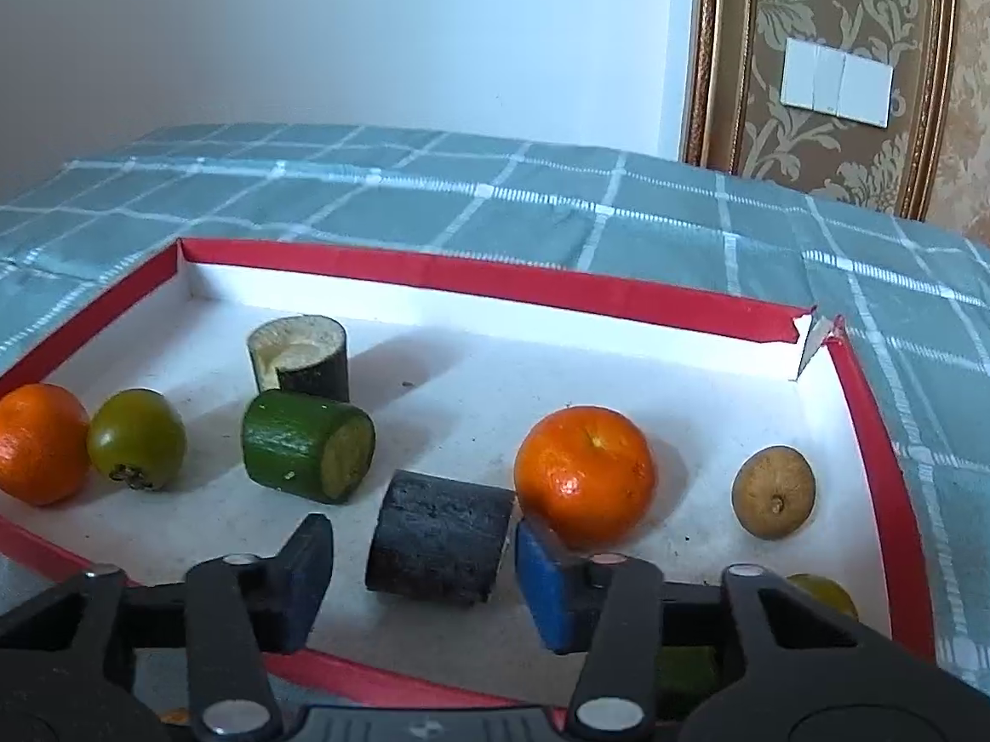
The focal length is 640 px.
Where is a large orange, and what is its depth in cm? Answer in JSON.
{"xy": [584, 465], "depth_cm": 17.7}
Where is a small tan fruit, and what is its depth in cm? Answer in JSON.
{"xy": [773, 488], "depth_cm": 17.6}
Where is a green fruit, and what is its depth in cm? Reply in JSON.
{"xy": [134, 442], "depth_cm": 19.1}
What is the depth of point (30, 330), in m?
0.306
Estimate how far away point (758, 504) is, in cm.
17.7
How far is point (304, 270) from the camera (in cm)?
29.9
